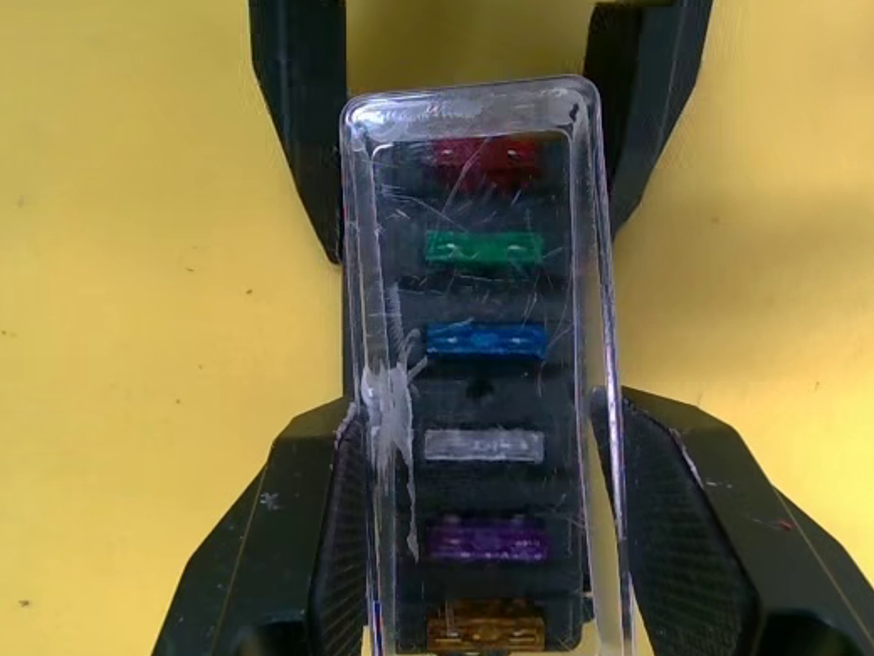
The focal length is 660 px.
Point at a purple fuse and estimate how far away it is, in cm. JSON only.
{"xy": [515, 540], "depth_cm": 9.8}
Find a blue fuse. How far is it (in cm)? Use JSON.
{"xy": [488, 340], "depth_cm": 9.6}
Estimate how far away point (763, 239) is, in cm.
13.1
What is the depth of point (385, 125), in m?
0.097
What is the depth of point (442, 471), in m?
0.098
